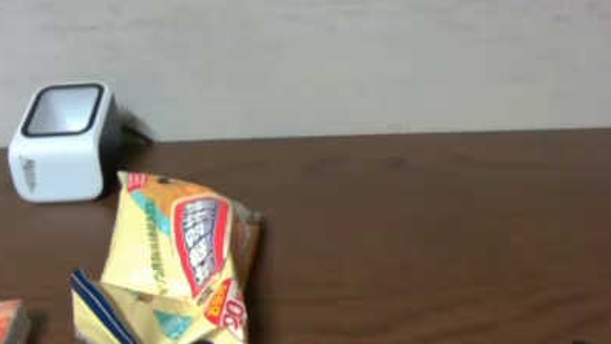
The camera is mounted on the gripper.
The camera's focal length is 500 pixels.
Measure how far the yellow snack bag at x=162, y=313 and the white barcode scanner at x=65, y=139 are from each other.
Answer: ~0.267 m
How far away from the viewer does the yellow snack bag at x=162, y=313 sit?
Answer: ~0.288 m
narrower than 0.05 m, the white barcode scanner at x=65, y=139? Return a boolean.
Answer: false
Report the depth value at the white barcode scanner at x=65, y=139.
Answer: ~0.474 m
